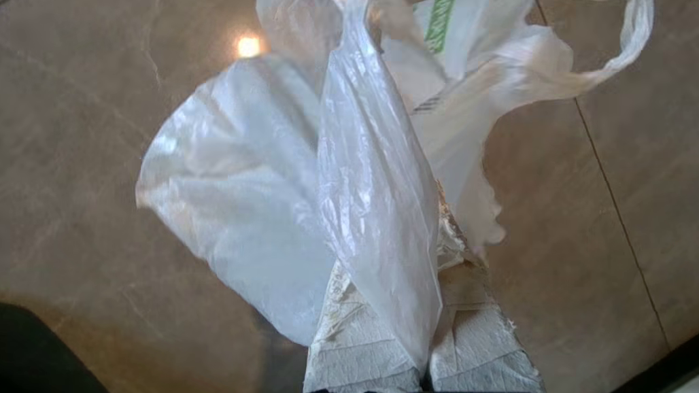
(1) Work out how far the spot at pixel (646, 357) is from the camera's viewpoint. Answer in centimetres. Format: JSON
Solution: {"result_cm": 65.9}
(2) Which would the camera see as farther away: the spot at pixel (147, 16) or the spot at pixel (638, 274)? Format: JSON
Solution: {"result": "spot at pixel (638, 274)"}
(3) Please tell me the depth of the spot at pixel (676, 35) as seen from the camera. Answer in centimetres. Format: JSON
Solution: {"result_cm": 54.6}
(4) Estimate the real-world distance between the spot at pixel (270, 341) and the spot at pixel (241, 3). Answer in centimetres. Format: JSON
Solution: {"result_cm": 37.4}
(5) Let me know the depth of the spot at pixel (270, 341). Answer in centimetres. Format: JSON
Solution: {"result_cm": 52.5}
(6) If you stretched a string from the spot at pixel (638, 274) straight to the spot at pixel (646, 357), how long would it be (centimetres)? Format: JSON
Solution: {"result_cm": 15.1}
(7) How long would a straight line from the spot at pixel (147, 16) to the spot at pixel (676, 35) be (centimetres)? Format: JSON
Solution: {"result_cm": 61.6}
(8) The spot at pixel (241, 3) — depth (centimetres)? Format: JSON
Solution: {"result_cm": 44.3}
